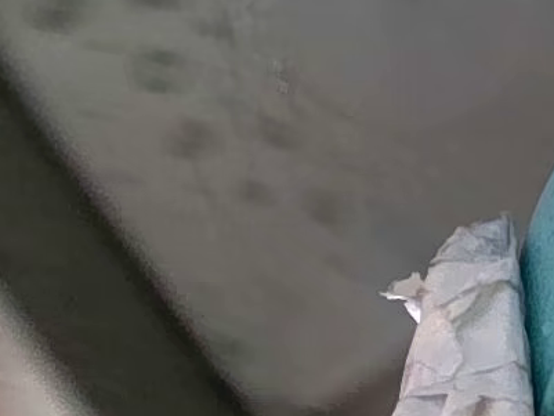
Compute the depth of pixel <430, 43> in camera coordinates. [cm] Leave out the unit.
55.0
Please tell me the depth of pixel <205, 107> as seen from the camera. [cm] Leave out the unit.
54.2
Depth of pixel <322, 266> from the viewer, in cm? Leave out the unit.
54.4
